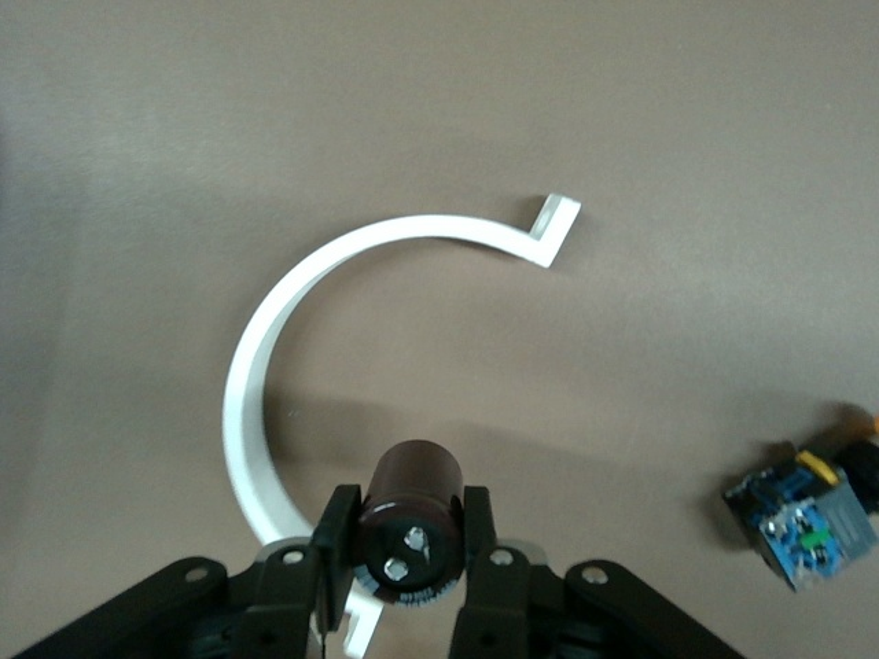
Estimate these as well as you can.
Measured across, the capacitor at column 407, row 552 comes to 27 millimetres.
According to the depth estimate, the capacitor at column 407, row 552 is 140 millimetres from the camera.
